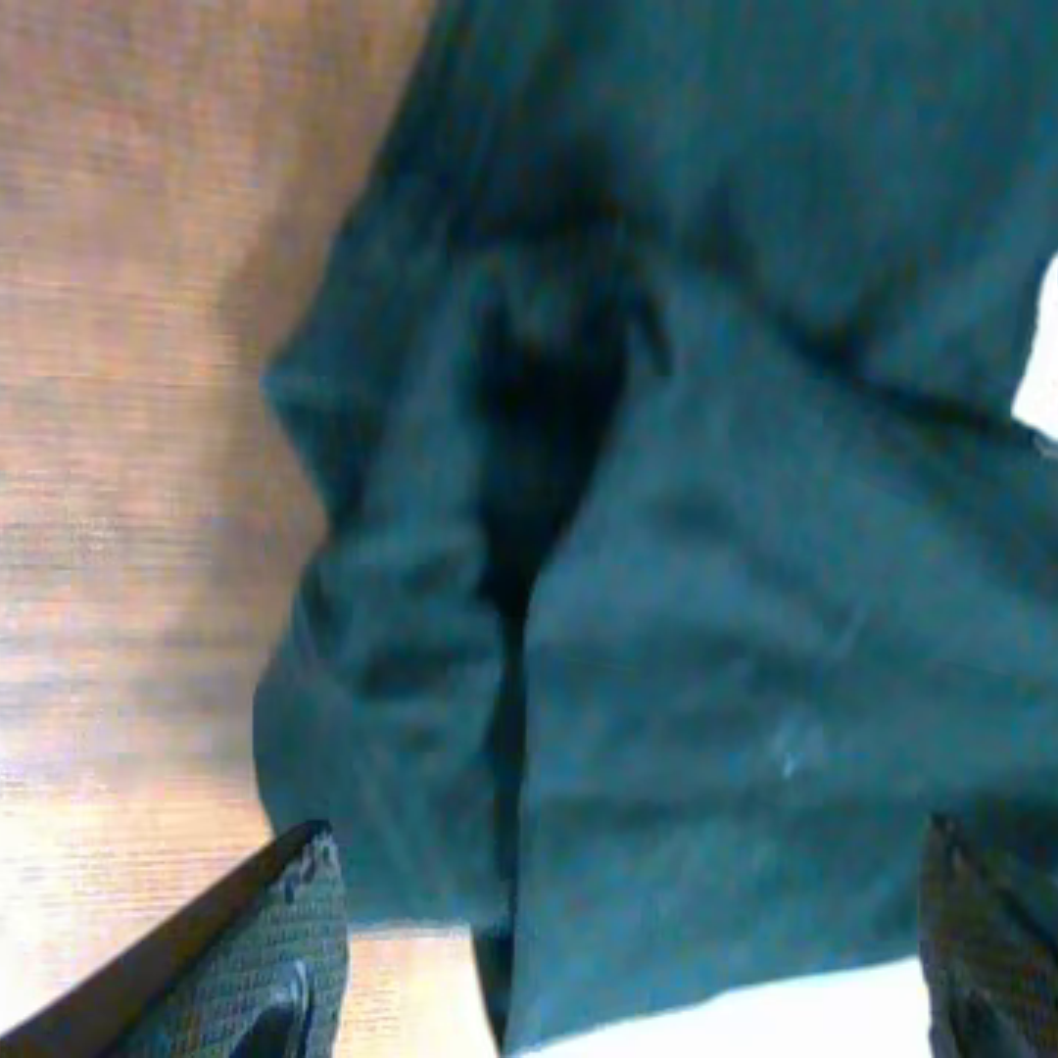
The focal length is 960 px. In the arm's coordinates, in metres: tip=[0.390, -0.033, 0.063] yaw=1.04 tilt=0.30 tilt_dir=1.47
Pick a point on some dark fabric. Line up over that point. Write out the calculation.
Dark fabric: pixel (730, 615)
Where the gripper would land: (518, 604)
Gap right in the image ≈ 0.038 m
Gap up in the image ≈ -0.008 m
Image right, in the arm's axes = (cos(yaw), sin(yaw)) = (cos(1.04), sin(1.04)) = (0.506, 0.862)
Image up, in the arm's axes = (-sin(yaw), cos(yaw)) = (-0.862, 0.506)
Move = gap right · image right + gap up · image up = 0.038 · (0.506, 0.862) + (-0.008) · (-0.862, 0.506) = (0.026, 0.029) m
New position = tip + move = (0.390, -0.033) + (0.026, 0.029) = (0.416, -0.004) m
Length of the move = √(0.026² + 0.029²) = 0.039 m
Already lined up (within 0.02 m)? 0.039 ≥ 0.02, so no
